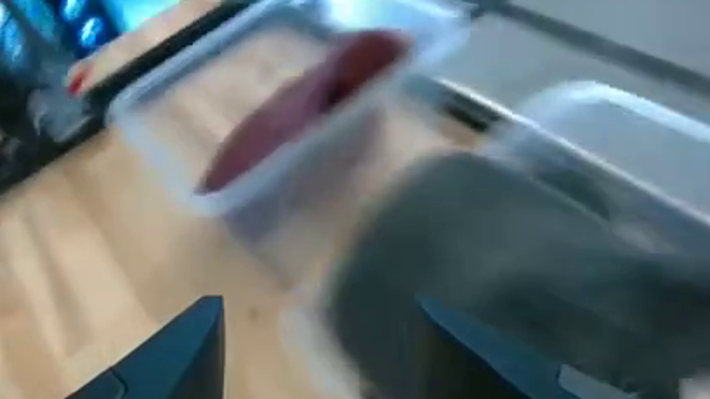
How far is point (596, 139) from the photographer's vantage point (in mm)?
556

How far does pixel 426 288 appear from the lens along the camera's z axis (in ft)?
0.981

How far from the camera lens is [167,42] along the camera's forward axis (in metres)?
0.783

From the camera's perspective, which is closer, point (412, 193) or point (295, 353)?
point (412, 193)

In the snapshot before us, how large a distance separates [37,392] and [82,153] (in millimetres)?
321

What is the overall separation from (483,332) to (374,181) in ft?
1.566

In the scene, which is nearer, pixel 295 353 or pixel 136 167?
pixel 295 353

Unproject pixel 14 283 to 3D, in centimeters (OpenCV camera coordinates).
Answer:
(-36.0, 8.8, 54.8)

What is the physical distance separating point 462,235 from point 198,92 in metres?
0.497

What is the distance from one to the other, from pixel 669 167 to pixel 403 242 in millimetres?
321

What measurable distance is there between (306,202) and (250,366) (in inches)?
7.09

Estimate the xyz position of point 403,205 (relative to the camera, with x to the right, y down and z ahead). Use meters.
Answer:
(0.027, 0.004, 0.330)

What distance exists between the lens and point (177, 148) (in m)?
0.647

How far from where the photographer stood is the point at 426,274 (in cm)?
30.4

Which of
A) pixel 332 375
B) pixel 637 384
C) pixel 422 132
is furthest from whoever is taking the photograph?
pixel 422 132

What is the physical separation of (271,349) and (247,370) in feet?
0.086

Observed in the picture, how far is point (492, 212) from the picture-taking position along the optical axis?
32.3 centimetres

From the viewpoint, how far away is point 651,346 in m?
0.284

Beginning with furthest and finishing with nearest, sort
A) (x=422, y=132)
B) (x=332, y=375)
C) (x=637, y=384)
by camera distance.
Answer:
1. (x=422, y=132)
2. (x=332, y=375)
3. (x=637, y=384)

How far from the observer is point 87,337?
490mm

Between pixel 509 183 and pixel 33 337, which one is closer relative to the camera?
pixel 509 183

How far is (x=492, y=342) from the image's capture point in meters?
0.086

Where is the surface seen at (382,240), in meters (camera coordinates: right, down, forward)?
(0.014, 0.023, 0.317)
